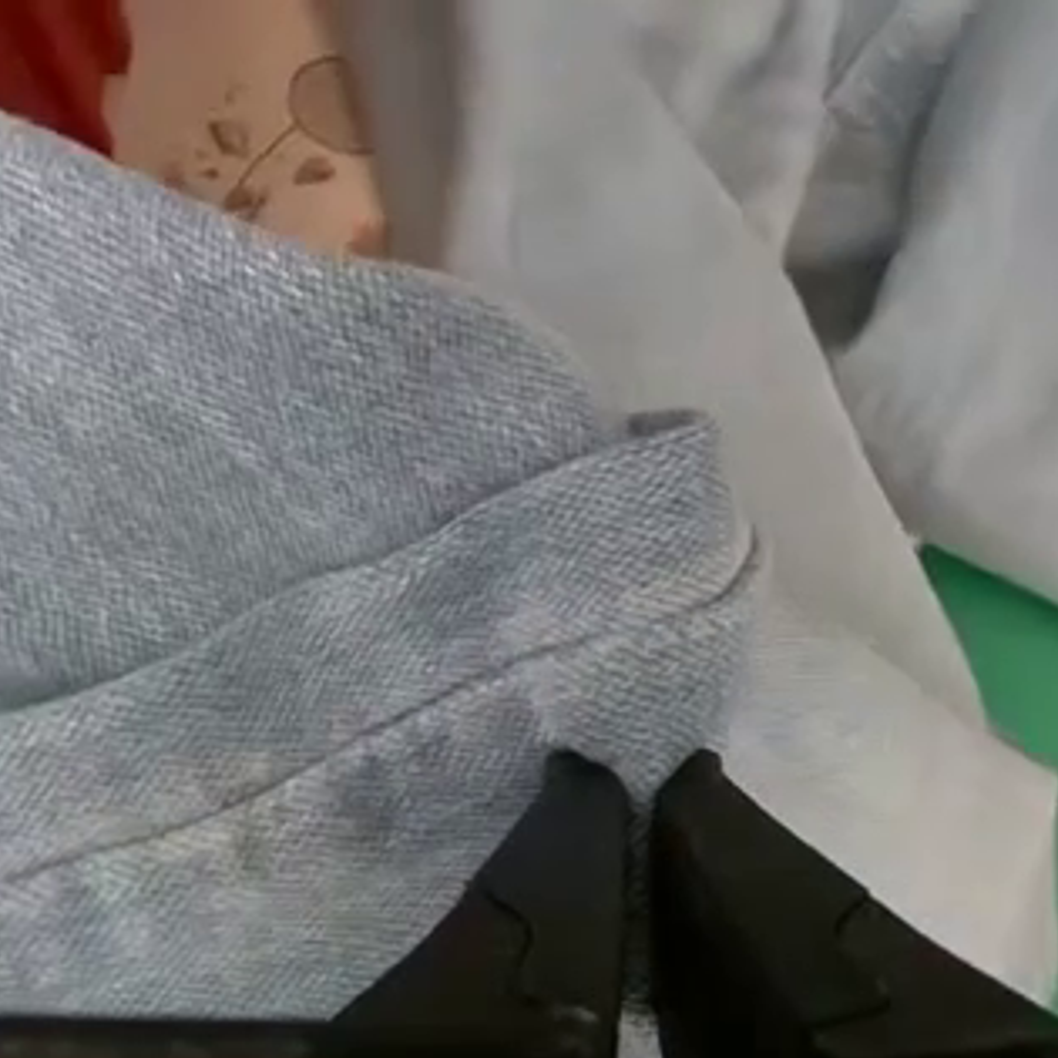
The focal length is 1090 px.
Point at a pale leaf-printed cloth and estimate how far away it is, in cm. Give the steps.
Pixel: (256, 139)
Edge pixels: (109, 127), (357, 127)
Span in pixels = 357 - 109 = 248 px
Actual span ≈ 6.9 cm
Distance = focal length * actual span / span in pixels = 1090 * 6.9 / 248 = 30.3 cm
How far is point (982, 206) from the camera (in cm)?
29.9
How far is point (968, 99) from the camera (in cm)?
30.8
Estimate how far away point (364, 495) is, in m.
0.121
